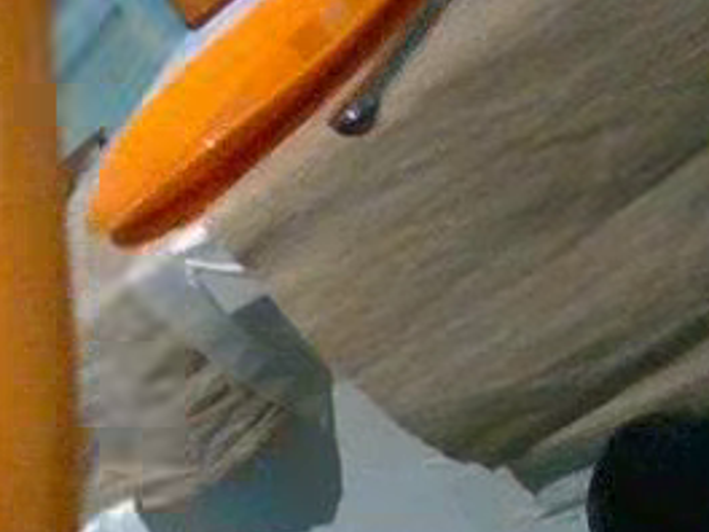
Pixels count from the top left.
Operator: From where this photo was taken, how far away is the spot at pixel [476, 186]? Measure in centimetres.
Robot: ~35.4 centimetres.
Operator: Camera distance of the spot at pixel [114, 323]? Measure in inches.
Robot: ~16.5 inches.
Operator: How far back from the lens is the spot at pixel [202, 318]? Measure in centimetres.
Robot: ~41.0 centimetres.
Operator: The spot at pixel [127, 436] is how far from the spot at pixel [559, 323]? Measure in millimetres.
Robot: ~183 millimetres.
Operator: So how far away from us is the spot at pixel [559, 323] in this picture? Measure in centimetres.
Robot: ~37.9 centimetres.
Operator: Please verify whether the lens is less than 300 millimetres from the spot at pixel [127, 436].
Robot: Nope.
